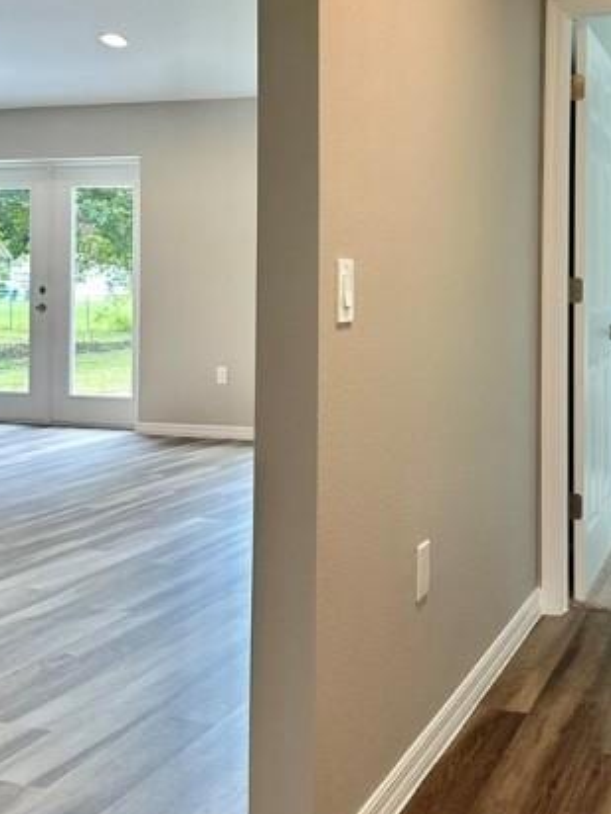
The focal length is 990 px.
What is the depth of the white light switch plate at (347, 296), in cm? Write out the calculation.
Edge pixels: (346, 257), (345, 327)
Real span ≈ 13.1 cm
Apparent span = √((346 − 345)² + (327 − 257)²) = 70 px
Distance = focal length × real span ÷ apparent span = 990 × 13.1 ÷ 70 = 185.3 cm
